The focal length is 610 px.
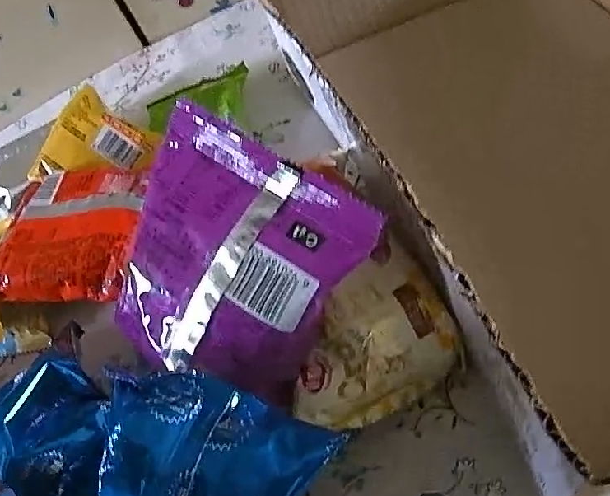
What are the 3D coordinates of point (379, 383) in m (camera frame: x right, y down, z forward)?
(0.025, 0.044, 0.197)

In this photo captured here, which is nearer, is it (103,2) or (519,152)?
(519,152)

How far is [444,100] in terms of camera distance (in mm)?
297

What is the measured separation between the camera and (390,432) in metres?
0.22

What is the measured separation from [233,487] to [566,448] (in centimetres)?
9.6

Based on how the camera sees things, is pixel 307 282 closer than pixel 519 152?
Yes

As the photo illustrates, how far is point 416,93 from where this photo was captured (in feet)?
1.00

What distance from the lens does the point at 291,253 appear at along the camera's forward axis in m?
0.19

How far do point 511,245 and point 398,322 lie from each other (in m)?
0.07

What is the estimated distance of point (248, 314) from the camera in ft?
0.64

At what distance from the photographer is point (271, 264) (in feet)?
0.63

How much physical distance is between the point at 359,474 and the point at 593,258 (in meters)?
0.13

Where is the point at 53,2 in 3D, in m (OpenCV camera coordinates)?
(-0.168, -0.180, 0.382)

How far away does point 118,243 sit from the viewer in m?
0.26

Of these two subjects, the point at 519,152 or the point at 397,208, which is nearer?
the point at 397,208

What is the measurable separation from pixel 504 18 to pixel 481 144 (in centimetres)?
10.0

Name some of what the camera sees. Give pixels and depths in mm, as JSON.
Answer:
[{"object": "cardboard box", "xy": [604, 184], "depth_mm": 246}, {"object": "pale cream packet", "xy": [378, 353], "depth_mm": 199}, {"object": "purple packet", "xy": [242, 250], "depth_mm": 195}]

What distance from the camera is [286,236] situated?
0.19m
